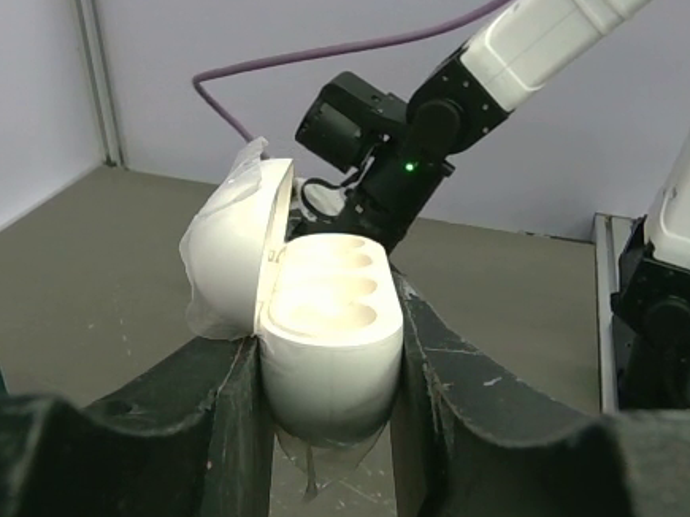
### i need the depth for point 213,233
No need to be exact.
around 10 centimetres

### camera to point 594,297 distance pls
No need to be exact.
around 66 centimetres

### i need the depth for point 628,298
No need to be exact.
around 47 centimetres

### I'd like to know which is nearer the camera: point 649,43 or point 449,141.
point 449,141

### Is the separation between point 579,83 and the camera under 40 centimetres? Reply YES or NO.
NO

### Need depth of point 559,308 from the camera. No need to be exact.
around 65 centimetres

